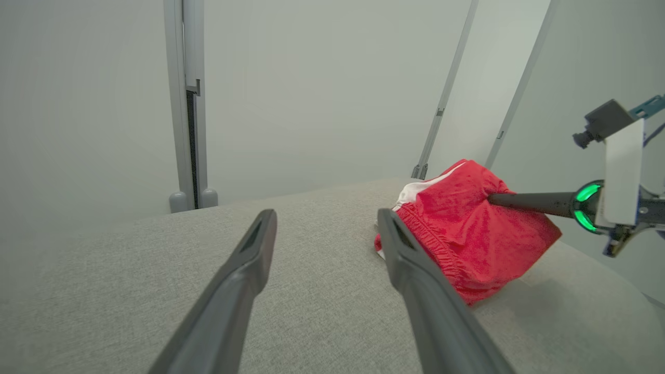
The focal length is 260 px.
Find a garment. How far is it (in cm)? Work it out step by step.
Location: (483, 239)
Endpoints: (441, 175), (520, 276)
Size in pixels = √((520 − 441)² + (276 − 175)²) = 128 px
Physical size ≈ 13.0 cm
Distance = focal length × physical size / size in pixels = 260 × 13.0 / 128 = 26.4 cm
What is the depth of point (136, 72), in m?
0.476
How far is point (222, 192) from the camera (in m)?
0.695
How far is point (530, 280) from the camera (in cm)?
31.0
